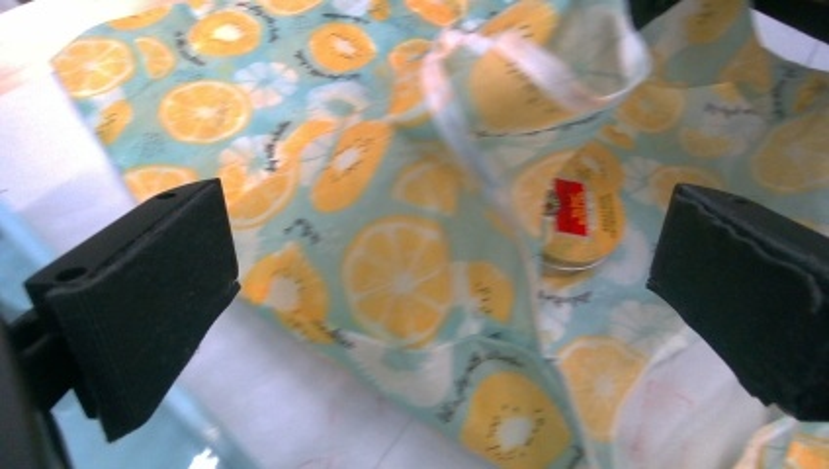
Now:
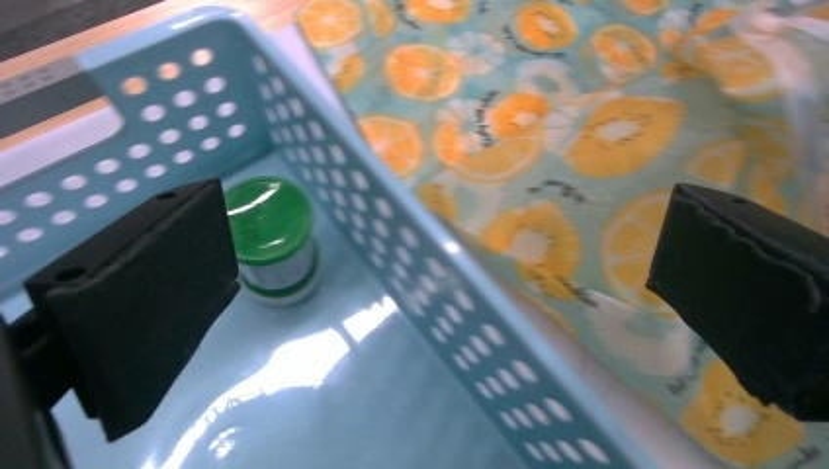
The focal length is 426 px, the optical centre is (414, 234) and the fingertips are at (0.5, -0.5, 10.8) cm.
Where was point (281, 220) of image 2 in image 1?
out of view
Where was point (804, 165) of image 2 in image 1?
[480, 180]
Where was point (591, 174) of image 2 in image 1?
[324, 210]
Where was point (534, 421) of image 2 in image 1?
out of view
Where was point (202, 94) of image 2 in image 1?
out of view
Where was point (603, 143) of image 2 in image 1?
[334, 174]
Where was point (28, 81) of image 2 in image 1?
out of view
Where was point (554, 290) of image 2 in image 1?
[314, 335]
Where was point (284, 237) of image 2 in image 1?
out of view
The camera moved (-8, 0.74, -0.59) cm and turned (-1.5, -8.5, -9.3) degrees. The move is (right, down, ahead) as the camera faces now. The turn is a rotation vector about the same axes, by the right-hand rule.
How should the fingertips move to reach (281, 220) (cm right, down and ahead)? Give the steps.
Match in image 1: out of view, so can't triangulate
Depth: about 16.8 cm
Right of the camera = (x - centre x) * depth / focal length = (281 - 414) * 16.8 / 426 = -5.2 cm
Down from the camera = (y - centre y) * depth / focal length = (220 - 234) * 16.8 / 426 = -0.6 cm
Offset = (right, down, depth) - fingertips = (-5.2, -0.6, 16.8) - (0.5, -0.5, 10.8) = (-5.7, -0.1, 6.0) cm
Is that point where the fingertips would close? no
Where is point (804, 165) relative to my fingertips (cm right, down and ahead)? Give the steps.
Match in image 1: (480, 180)
Lens distortion: small
Corrected for the turn = (480, 180) rotated by (1.5, 8.5, 9.3) degrees = (556, 184)
Parallax in x = 556 - 804 = -248 px
Pixels from centre = 556 - 414 = 142 px
Depth = (focal length * move right - pixels from centre * move ahead) / parallax = (426 * (-8) - 142 * (-0.59)) / (-248) = (-3408 - (-83.78)) / (-248) = -3324.22 / (-248) = 13.4 cm
Right of the camera = (x - centre x) * depth / focal length = (804 - 414) * 13.4 / 426 = 12.3 cm
Down from the camera = (y - centre y) * depth / focal length = (165 - 234) * 13.4 / 426 = -2.2 cm
Offset = (right, down, depth) - fingertips = (12.3, -2.2, 13.4) - (0.5, -0.5, 10.8) = (11.8, -1.7, 2.6) cm
Is that point where the fingertips would close? no
